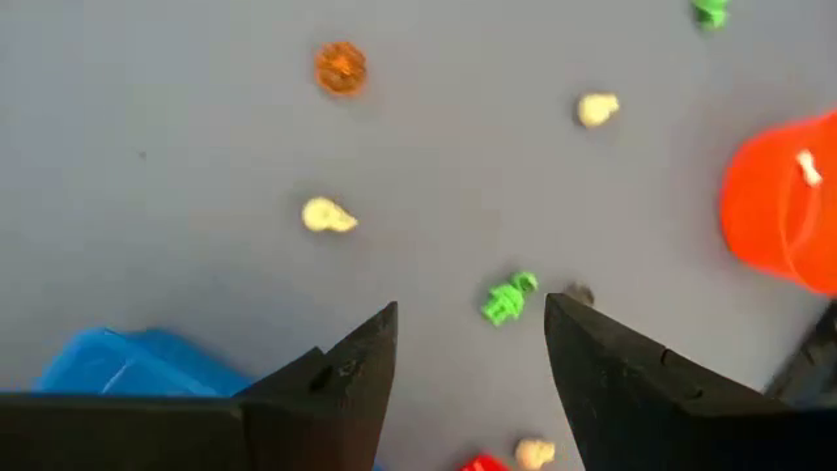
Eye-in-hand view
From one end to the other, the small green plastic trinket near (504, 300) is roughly 4 cm.
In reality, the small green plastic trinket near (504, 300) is 2 cm wide.
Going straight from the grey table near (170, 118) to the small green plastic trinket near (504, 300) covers 18 cm.
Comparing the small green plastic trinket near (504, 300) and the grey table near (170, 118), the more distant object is the small green plastic trinket.
